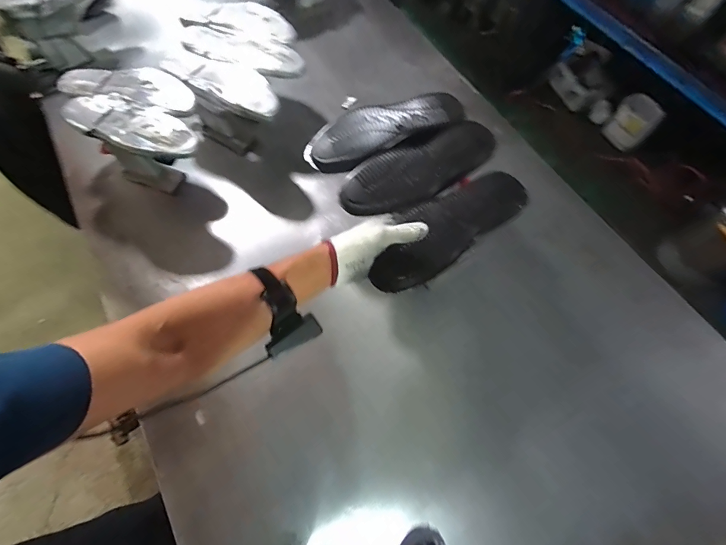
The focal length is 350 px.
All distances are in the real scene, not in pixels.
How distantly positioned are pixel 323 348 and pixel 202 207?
0.404 meters

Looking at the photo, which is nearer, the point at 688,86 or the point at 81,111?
the point at 81,111

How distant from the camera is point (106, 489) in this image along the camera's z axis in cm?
119.0

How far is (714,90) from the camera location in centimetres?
124.8

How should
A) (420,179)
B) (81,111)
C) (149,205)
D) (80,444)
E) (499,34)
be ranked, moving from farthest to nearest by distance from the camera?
(499,34)
(80,444)
(149,205)
(81,111)
(420,179)

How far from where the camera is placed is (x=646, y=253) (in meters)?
1.561

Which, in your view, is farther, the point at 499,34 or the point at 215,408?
the point at 499,34

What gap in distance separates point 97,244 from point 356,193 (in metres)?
0.591

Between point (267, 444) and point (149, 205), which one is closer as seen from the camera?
point (267, 444)

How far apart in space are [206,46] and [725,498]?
122.3cm

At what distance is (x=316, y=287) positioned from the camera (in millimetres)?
479

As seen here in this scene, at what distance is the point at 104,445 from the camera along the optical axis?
1.216m

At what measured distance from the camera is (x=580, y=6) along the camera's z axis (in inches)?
59.72

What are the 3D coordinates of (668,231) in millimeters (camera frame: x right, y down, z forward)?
(1302, -176, 1510)

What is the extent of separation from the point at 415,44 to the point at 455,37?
143.5 centimetres

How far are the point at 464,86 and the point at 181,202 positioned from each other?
81.7 centimetres

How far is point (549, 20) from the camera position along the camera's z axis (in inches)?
66.02

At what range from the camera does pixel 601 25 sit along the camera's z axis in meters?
1.467

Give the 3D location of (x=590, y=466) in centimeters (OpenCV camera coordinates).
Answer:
(41.9, 35.7, 65.2)

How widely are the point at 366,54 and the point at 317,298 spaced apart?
2.480 ft

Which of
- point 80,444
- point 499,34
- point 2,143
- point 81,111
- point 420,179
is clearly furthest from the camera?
point 499,34

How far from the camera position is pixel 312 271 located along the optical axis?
0.464 metres

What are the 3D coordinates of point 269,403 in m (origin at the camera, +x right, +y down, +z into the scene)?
(-0.174, 0.243, 0.658)
